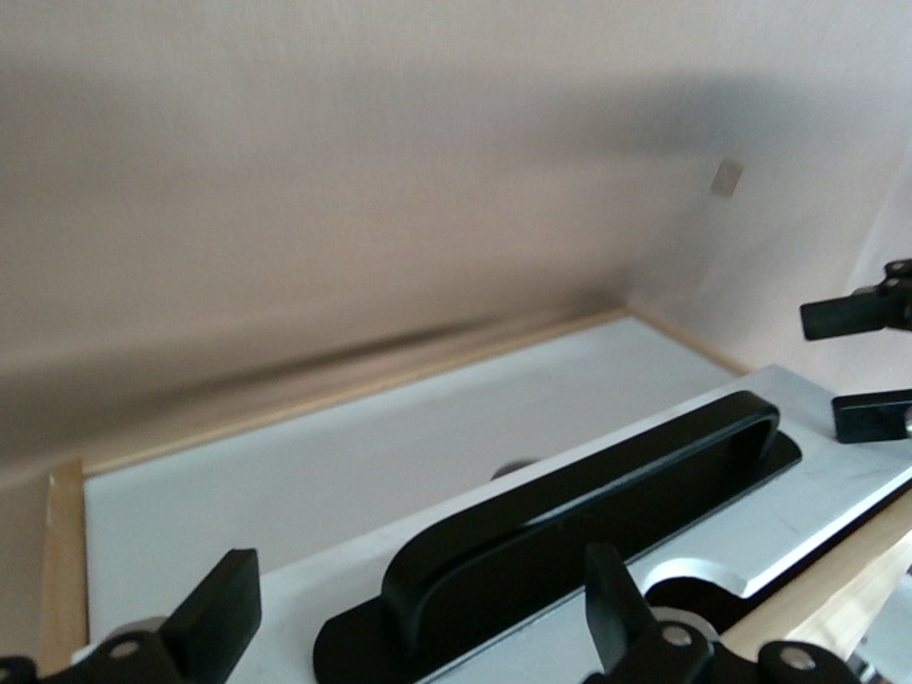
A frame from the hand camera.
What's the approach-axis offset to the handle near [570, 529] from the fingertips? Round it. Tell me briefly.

The handle near [570, 529]: 3cm.

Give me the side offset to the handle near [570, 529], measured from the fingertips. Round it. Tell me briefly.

Looks like 5cm right.

